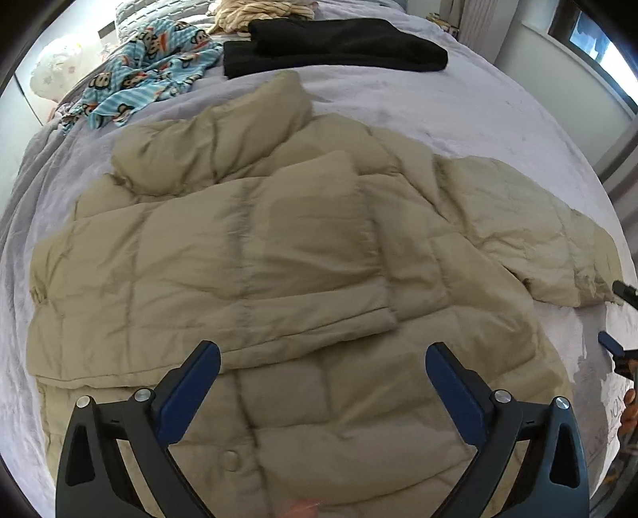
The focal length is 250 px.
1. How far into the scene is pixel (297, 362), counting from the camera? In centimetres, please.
15
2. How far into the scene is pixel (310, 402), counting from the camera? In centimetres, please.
14
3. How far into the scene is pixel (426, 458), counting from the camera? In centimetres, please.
12
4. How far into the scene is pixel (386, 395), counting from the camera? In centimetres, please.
14
